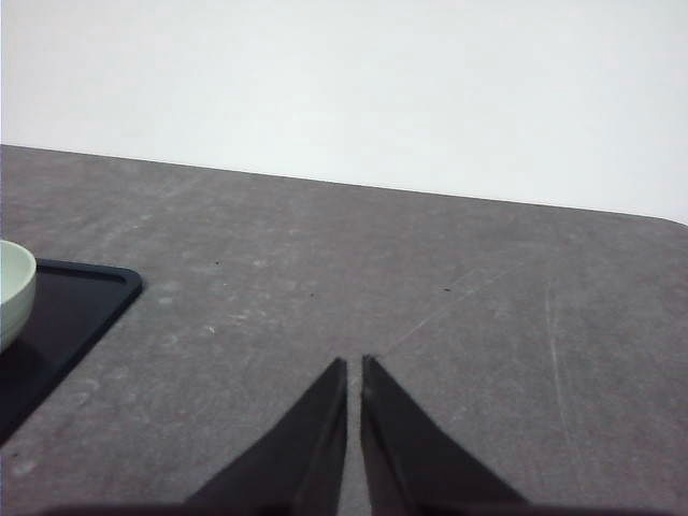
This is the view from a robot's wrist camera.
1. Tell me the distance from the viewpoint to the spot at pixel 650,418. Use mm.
336
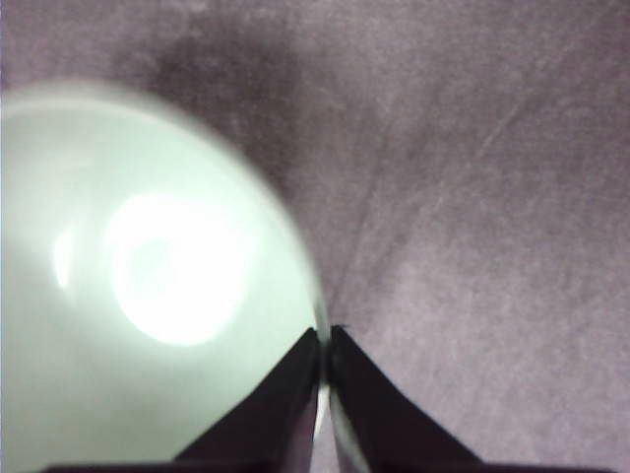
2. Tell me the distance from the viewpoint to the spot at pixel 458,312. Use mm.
168
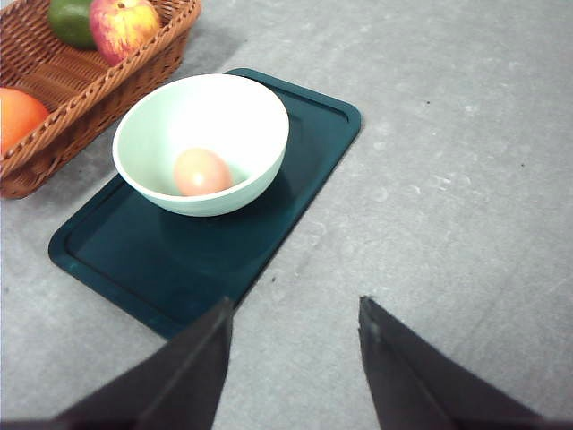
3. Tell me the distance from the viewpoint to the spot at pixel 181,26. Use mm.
397
